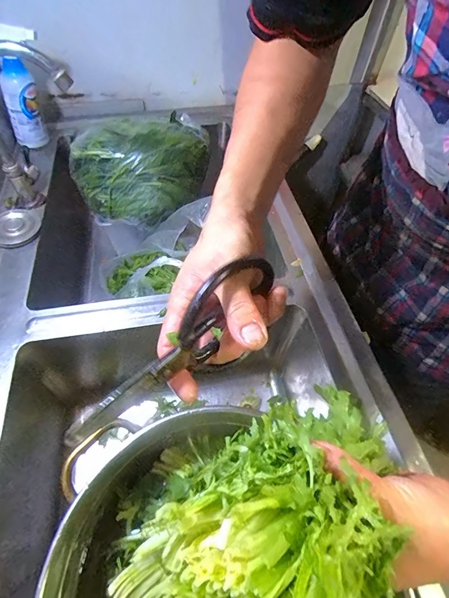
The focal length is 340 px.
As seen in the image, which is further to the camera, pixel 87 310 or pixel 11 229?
pixel 11 229

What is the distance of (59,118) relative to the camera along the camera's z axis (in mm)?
777

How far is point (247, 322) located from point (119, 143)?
56.7 centimetres

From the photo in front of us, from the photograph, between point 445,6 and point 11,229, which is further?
point 11,229

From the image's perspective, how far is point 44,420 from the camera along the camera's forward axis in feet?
1.784

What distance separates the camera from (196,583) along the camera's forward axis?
19.5 centimetres

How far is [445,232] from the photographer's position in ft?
1.337

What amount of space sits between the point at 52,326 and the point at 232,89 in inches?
29.72

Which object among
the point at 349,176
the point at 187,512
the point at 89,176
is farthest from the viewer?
the point at 349,176

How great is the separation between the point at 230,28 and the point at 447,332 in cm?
77.1

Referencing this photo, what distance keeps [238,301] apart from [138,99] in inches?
31.43

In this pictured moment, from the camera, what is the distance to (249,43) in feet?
2.623

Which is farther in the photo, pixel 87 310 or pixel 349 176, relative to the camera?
pixel 349 176

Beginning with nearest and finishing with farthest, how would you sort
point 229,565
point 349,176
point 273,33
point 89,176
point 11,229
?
point 229,565 < point 273,33 < point 11,229 < point 89,176 < point 349,176

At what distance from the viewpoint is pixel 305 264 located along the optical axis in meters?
0.561

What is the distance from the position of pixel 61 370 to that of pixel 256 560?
1.519ft

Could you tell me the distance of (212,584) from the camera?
19.2cm

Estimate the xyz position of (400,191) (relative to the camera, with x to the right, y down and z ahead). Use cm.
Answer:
(22.4, -13.9, 43.9)

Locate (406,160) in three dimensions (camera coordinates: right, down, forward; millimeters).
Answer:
(208, -160, 393)

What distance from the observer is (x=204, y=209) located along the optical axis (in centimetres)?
56.1

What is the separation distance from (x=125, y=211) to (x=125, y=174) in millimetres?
78

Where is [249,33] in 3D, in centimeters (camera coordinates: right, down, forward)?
(5.8, -63.8, 77.8)

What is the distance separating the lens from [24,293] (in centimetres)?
52.3
